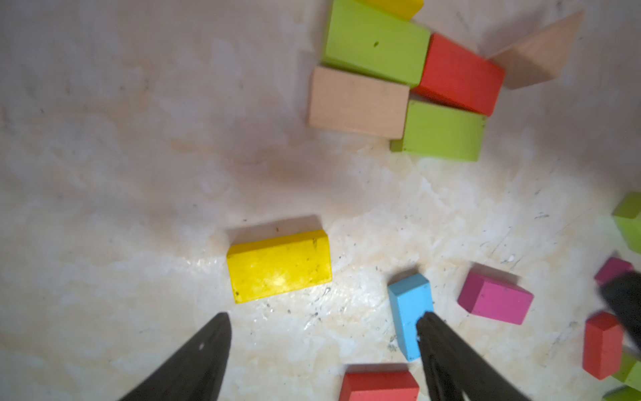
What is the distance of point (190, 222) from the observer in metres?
0.13

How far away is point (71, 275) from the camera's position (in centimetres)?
12.4

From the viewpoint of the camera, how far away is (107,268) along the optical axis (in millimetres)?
127

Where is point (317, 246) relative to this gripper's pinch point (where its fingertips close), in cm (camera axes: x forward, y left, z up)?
(4.3, 0.4, 2.3)

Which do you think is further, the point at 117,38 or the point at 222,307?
the point at 222,307

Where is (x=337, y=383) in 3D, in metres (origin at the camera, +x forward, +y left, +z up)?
(0.178, -0.011, -0.137)

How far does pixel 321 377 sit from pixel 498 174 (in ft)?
0.67

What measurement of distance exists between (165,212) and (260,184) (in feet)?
0.18

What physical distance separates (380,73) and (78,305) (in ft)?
0.70

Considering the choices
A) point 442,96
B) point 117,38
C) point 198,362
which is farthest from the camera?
point 442,96

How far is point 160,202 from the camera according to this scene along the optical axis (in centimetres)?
12.8

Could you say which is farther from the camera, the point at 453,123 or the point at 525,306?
the point at 525,306

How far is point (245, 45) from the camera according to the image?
0.409 feet

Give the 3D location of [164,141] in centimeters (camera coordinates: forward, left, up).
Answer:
(12.4, 8.7, 2.9)

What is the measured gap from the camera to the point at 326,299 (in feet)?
0.54

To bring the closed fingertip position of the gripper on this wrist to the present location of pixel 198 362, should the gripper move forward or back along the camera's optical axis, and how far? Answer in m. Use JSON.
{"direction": "back", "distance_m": 0.023}

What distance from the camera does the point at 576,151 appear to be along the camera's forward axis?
7.67 inches

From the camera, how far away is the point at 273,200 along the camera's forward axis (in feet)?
0.47

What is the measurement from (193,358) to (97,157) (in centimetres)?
11.3

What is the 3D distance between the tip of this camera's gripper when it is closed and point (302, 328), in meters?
0.08

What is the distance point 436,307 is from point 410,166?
0.12 meters

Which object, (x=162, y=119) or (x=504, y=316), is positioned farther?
(x=504, y=316)

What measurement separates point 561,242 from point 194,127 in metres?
0.31

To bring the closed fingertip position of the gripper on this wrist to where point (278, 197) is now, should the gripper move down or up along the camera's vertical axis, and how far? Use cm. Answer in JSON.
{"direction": "up", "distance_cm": 5.1}

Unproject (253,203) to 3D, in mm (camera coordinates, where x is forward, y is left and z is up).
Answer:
(140, 43, -3)

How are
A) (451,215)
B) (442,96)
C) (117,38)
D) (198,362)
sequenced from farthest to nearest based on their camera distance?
(451,215) > (442,96) > (117,38) > (198,362)

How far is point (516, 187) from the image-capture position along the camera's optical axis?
0.611 ft
